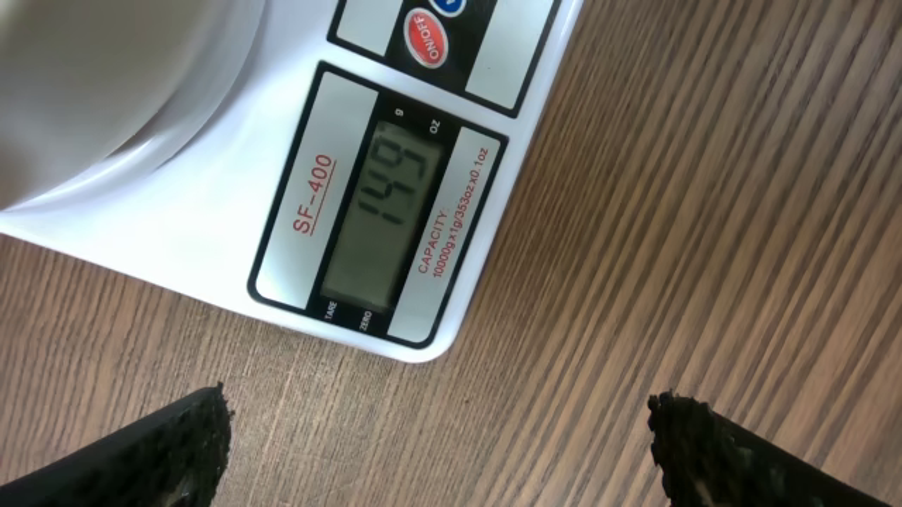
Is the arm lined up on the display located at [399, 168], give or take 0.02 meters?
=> no
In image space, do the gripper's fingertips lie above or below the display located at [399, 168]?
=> below
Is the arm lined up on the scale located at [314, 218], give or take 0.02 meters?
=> no
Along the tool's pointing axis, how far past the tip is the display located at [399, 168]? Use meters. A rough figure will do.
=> 0.05 meters
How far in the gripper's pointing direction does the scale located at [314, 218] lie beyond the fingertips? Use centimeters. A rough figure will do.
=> 5 centimeters
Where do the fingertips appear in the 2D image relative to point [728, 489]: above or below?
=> above
